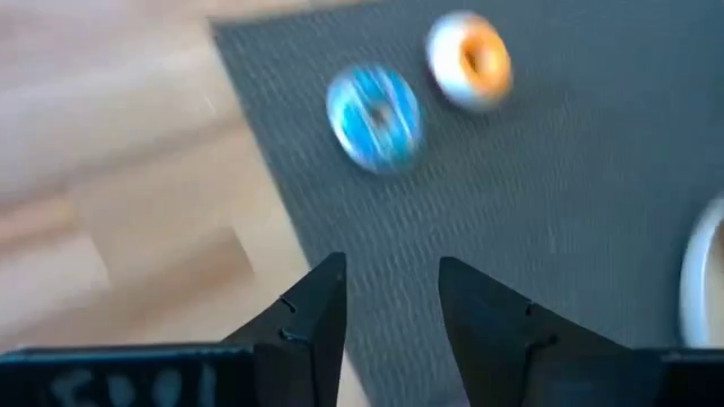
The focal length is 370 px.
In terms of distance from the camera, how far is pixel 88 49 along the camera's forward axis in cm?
16.2

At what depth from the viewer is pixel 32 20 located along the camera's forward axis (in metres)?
0.156

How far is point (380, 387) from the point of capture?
0.639 feet

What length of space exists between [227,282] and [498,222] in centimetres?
16.7

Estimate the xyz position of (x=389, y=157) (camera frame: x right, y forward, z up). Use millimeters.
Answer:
(13, 196, 27)

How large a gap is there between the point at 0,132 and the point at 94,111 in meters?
0.033

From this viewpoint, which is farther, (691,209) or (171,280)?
(691,209)

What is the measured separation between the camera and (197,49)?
18.0 cm

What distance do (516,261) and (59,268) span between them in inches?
9.55

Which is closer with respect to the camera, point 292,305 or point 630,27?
point 292,305

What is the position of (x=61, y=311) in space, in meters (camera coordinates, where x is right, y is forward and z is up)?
(-0.124, 0.148, -0.043)

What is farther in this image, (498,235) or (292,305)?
(498,235)

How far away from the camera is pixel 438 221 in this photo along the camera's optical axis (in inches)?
8.68

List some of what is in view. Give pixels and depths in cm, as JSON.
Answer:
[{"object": "orange donut", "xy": [472, 57], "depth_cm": 22.3}, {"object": "blue donut", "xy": [376, 104], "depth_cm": 19.6}]

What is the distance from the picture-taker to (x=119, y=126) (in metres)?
0.164

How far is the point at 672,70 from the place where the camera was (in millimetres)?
337

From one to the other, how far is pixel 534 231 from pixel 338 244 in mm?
140

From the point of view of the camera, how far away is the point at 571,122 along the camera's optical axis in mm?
276
